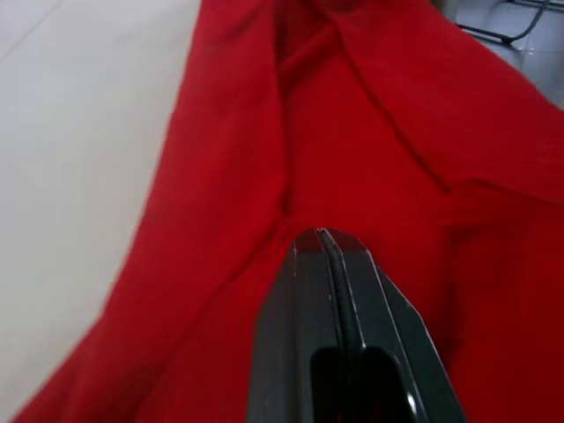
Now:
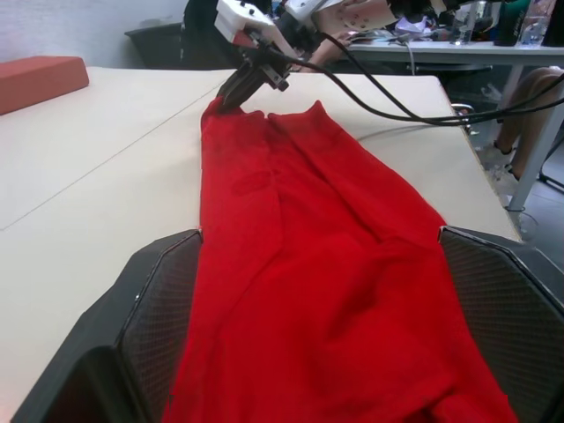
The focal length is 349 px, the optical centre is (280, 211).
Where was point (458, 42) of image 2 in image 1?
out of view
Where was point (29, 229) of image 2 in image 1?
out of view
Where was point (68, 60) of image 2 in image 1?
out of view
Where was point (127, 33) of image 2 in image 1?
out of view
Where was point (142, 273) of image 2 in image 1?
on the gripper
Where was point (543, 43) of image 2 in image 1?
out of view
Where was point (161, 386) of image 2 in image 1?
on the gripper
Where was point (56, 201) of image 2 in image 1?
out of view
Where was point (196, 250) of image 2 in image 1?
on the gripper
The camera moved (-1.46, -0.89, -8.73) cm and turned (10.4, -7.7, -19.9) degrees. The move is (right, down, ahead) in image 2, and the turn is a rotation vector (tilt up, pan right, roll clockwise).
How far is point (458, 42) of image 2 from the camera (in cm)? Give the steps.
Same point in image 1: out of view, so can't triangulate
Depth by eye: about 107.0 cm
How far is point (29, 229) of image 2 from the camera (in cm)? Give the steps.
Same point in image 1: out of view, so can't triangulate
Depth by eye: about 28.1 cm
